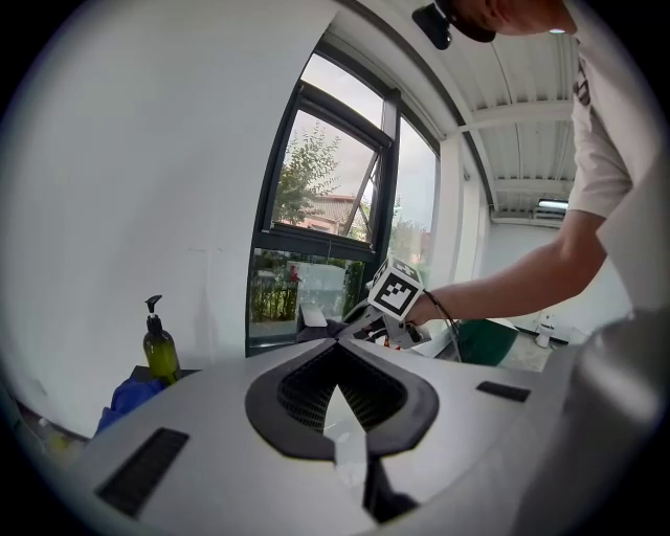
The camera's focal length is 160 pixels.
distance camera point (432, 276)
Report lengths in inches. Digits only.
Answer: 56.3
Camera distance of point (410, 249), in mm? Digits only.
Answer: 1497
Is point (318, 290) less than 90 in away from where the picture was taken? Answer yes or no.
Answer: Yes.
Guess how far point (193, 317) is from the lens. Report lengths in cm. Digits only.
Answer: 31.1
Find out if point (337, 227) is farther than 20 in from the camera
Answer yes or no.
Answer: Yes.
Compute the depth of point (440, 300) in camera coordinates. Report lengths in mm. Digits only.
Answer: 242
